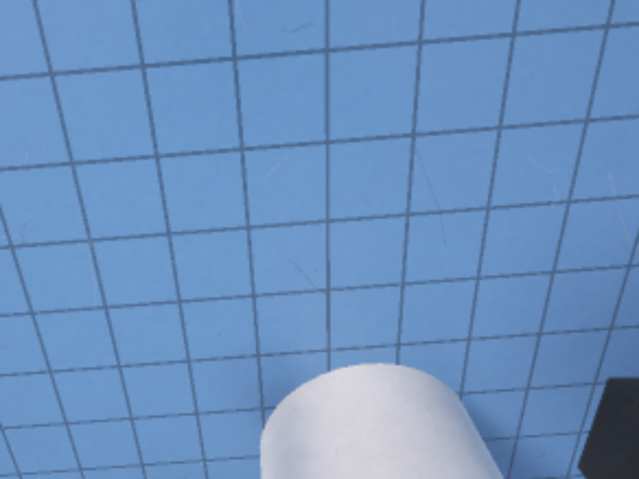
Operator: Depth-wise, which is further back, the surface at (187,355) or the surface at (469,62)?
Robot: surface at (187,355)
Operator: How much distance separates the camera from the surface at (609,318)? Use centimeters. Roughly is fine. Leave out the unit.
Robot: 18
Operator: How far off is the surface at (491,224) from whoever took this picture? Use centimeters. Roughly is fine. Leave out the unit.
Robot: 16
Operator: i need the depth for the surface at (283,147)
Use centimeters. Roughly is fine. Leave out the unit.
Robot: 14
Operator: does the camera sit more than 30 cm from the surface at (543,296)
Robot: Nope
